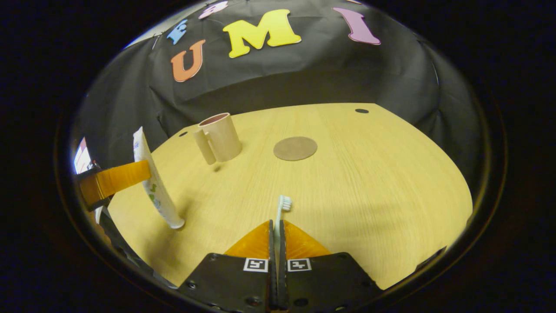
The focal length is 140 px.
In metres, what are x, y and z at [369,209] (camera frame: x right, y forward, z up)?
(0.115, 0.142, -0.071)

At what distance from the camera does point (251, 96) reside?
2.051ft

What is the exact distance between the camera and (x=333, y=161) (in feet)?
0.772

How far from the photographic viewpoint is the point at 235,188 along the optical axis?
221 mm

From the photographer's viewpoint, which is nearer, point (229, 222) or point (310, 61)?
point (229, 222)

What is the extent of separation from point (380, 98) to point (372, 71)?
15.2 centimetres

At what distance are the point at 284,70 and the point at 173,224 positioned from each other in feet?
2.284

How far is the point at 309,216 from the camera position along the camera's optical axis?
0.157m

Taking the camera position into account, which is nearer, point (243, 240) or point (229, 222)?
point (243, 240)

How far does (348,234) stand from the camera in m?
0.124

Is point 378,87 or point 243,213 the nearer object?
point 243,213

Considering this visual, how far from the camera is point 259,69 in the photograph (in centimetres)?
52.0

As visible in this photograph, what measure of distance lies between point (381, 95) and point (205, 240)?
2.667 feet

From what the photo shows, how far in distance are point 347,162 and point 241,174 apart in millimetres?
194

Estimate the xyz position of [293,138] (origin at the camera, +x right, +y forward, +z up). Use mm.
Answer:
(34, 331, 61)

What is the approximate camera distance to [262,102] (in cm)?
64.0

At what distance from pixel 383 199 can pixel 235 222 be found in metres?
0.206

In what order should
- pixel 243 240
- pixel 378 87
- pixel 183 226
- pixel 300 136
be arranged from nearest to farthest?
pixel 243 240 < pixel 183 226 < pixel 300 136 < pixel 378 87

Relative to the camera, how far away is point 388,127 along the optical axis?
310mm

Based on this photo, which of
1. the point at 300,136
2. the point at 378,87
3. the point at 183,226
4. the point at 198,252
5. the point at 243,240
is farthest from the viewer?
the point at 378,87

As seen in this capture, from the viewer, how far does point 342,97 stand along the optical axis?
0.536m

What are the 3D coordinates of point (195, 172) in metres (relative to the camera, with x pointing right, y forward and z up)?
(-0.197, 0.283, -0.031)

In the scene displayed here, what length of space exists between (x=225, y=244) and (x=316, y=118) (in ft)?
1.446
